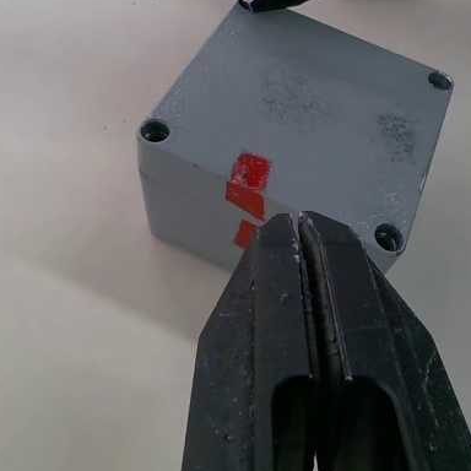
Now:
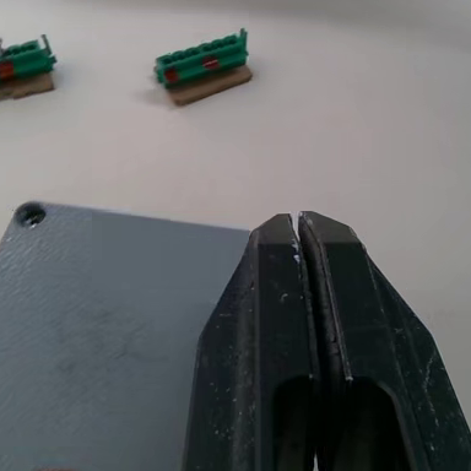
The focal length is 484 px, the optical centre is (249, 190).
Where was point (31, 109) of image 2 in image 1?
out of view
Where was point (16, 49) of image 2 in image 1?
out of view
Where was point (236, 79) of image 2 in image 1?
out of view
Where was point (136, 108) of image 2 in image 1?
out of view
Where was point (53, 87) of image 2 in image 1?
out of view
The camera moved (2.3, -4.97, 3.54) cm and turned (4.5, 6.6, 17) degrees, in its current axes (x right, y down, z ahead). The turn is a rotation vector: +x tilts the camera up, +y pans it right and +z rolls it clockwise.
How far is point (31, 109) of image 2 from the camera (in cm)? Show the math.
Same point in image 1: out of view, so can't triangulate
Estimated depth ≈ 22.7 cm
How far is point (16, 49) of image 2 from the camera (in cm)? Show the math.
Same point in image 1: out of view, so can't triangulate
Estimated depth ≈ 22.2 cm
